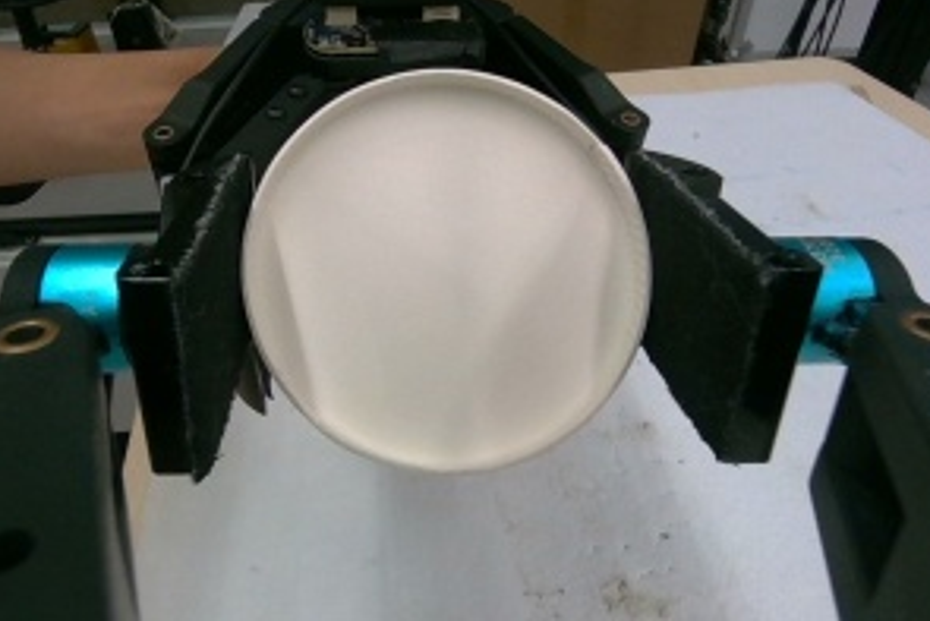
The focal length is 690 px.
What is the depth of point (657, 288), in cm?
9.1
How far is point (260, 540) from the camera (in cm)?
26.0
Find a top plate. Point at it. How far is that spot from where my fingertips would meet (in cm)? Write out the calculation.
Where the fingertips would meet: pixel (438, 281), depth ~ 11.2 cm
Top plate: pixel (446, 263), depth ~ 8.9 cm
Forward = object depth - fingertip depth = 8.9 - 11.2 = -2.3 cm
Right of the fingertips ~ -0.1 cm
Down from the fingertips ~ -0.4 cm
Distance = sqrt(forward**2 + right**2 + down**2) = sqrt((-2.3)**2 + (-0.1)**2 + (-0.4)**2) = 2.3 cm
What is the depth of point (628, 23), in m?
1.78
